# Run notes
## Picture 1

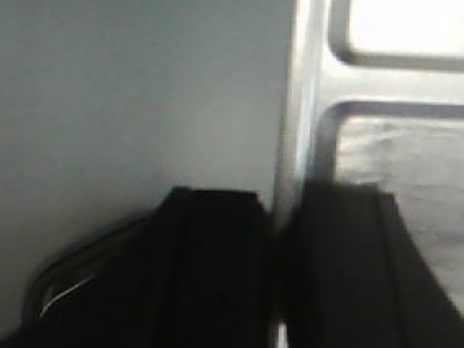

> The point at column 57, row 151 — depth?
~94.5 cm.
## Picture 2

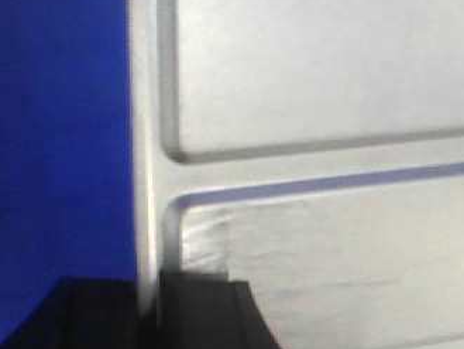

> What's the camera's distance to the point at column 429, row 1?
~13.1 cm.
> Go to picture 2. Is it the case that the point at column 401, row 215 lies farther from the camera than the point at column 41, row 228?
Nope.
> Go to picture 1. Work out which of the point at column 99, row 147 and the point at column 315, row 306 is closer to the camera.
The point at column 315, row 306.
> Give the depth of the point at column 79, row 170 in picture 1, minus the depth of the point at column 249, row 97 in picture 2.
84.0 cm.
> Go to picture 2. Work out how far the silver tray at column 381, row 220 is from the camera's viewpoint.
~14.2 cm.
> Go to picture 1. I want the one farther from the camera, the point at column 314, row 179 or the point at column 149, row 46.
The point at column 149, row 46.
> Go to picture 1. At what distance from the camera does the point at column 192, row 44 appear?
~96.0 cm.
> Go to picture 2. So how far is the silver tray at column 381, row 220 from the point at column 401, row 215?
~0.4 cm.
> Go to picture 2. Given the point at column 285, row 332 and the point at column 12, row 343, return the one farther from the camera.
The point at column 285, row 332.
